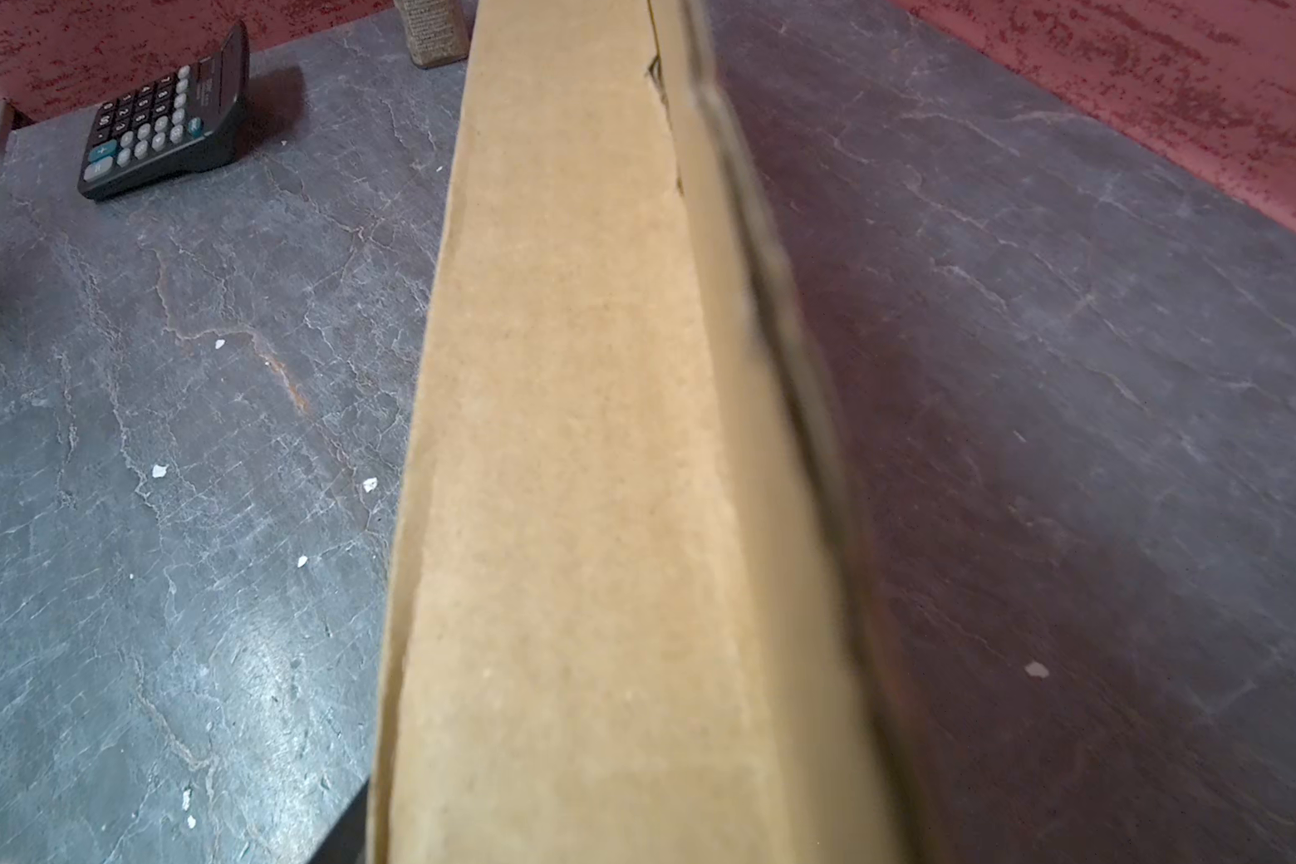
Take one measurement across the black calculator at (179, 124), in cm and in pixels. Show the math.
Actual span ~ 14.2 cm
Edge pixels: (78, 185), (246, 85)
Apparent span = sqrt((246 - 78)**2 + (185 - 85)**2) = 196 px
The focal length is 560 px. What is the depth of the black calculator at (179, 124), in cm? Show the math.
Distance = focal length * actual span / apparent span = 560 * 14.2 / 196 = 40.6 cm
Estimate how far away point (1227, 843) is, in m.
0.179
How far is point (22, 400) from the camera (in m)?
0.325
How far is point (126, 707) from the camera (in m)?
0.233
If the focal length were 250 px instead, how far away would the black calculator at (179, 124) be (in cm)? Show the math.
Distance = focal length * actual span / apparent span = 250 * 14.2 / 196 = 18.1 cm
